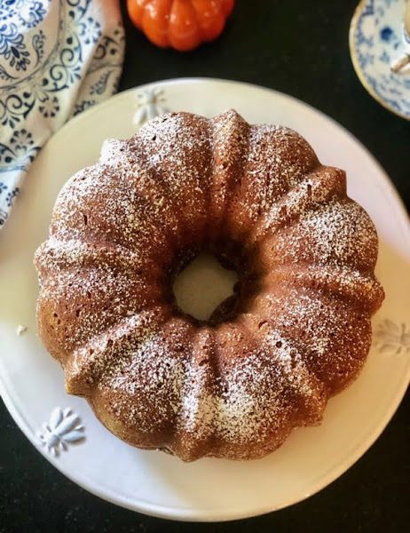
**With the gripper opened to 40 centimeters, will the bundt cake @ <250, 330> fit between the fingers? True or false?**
True

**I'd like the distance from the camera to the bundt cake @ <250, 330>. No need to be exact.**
Approx. 30 inches

